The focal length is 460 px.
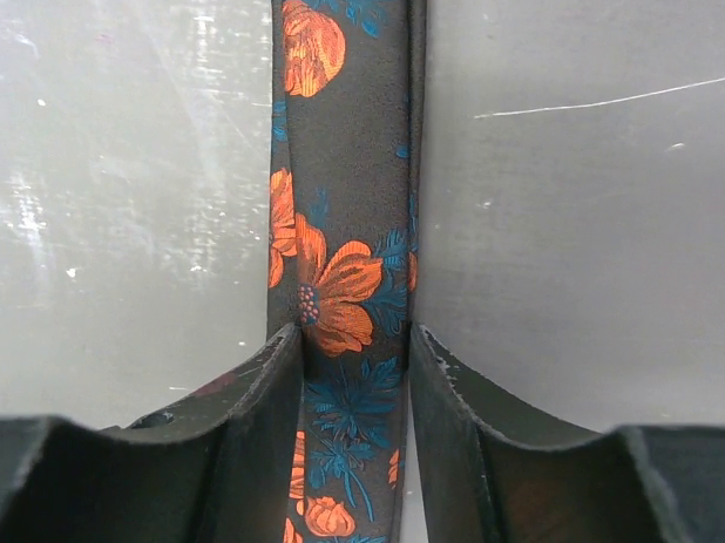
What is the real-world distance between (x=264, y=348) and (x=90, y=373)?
0.300 feet

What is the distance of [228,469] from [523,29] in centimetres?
12.4

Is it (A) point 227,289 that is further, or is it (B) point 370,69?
(A) point 227,289

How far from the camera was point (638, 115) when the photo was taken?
0.12 meters

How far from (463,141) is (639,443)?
0.359 ft

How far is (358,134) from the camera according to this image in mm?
122

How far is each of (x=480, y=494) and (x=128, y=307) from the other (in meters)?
0.14

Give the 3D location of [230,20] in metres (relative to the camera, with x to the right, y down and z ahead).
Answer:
(-0.037, -0.070, 0.127)

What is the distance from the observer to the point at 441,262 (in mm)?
142

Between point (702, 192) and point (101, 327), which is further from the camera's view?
point (101, 327)

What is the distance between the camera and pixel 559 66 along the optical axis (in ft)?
0.40

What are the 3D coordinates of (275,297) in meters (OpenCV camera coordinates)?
(-0.027, 0.008, 0.142)

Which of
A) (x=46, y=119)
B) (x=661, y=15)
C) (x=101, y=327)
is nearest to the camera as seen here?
(x=661, y=15)

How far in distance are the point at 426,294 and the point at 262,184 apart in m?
0.06

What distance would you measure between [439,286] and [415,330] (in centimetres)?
1.6

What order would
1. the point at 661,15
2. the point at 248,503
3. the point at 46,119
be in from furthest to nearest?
the point at 46,119
the point at 661,15
the point at 248,503

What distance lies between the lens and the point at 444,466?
8.3 cm

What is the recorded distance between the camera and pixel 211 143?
0.14 meters

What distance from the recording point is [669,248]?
0.13 meters

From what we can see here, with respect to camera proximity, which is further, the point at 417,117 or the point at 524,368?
the point at 524,368

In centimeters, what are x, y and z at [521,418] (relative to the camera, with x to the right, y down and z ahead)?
(2.7, 2.5, 7.8)

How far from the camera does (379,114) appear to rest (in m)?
0.12

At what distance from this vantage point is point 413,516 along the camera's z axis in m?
0.17
